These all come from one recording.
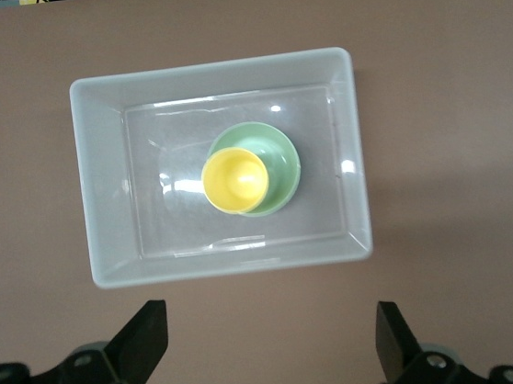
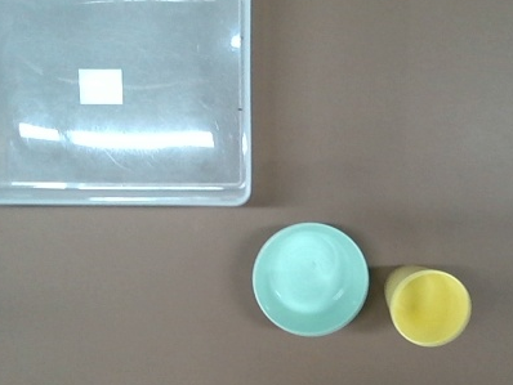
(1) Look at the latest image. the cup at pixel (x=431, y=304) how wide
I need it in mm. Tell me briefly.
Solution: Approximately 80 mm.
